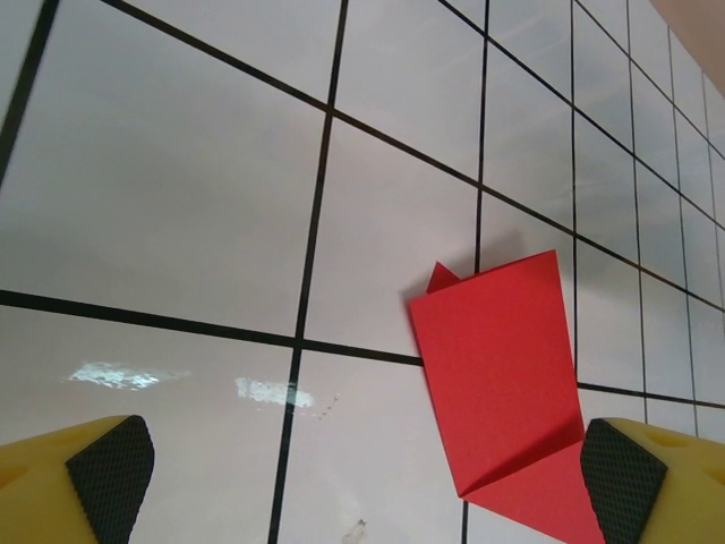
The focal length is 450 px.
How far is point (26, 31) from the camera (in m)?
0.130
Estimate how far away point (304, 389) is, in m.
0.169
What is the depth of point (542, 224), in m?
0.281
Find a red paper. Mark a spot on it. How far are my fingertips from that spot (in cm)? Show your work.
Where the fingertips would meet: pixel (367, 437), depth ≈ 9.4 cm
Red paper: pixel (492, 333), depth ≈ 22.0 cm
Ahead = object depth - fingertip depth = 22.0 - 9.4 = 12.6 cm
Right of the fingertips ≈ 6.3 cm
Down from the fingertips ≈ -0.5 cm
Straight-line distance = √(ahead² + right² + down²) = √(12.6² + 6.3² + (-0.5)²) = 14.1 cm
